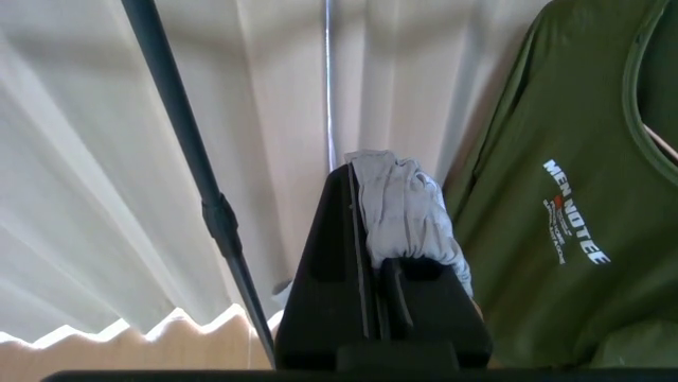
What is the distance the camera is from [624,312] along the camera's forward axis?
0.411 m

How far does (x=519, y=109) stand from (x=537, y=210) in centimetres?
16.8

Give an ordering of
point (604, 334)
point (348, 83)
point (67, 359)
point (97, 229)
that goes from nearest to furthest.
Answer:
point (604, 334) < point (348, 83) < point (97, 229) < point (67, 359)

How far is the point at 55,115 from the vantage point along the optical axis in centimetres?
55.4

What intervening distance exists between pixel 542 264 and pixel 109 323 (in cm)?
119.6

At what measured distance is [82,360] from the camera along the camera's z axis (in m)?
1.060

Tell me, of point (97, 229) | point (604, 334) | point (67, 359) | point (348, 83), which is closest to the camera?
point (604, 334)

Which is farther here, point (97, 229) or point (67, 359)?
point (67, 359)

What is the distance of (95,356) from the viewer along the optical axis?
42.02 inches

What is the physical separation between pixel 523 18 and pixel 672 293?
1.386ft

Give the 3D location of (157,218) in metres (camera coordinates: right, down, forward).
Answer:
(-0.388, 0.057, 0.763)

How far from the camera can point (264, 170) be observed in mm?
701

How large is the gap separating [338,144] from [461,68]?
0.254m

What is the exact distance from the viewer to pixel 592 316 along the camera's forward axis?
45.6 centimetres

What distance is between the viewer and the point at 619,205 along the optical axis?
0.403m

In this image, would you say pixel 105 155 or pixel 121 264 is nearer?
pixel 105 155

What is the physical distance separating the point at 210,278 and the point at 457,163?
28.72 inches

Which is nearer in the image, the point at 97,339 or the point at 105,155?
the point at 105,155

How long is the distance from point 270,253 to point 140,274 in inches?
14.36

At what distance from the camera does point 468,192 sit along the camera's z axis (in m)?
0.762

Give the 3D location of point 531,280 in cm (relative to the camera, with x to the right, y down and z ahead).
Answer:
(33.3, 14.9, 57.7)

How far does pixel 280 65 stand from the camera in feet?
1.761

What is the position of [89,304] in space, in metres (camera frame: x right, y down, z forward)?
(-0.696, 0.320, 0.985)
